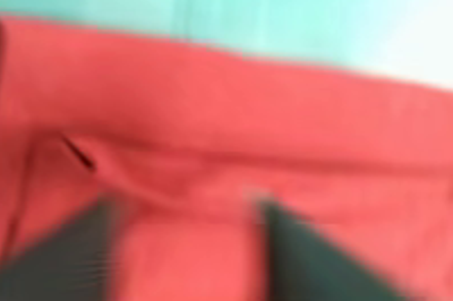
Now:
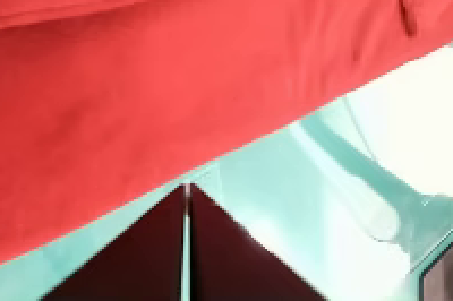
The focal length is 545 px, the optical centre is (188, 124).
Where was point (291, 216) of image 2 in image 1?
out of view
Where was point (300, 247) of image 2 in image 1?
out of view
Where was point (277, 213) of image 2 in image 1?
out of view
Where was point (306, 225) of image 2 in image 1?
out of view
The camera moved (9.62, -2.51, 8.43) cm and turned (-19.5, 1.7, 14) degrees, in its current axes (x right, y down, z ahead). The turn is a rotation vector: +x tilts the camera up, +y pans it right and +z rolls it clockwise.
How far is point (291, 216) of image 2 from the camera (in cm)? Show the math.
Match in image 1: out of view, so can't triangulate
Depth by eye ≈ 41.5 cm
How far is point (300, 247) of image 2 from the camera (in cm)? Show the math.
Match in image 1: out of view, so can't triangulate
Depth by eye ≈ 42.8 cm
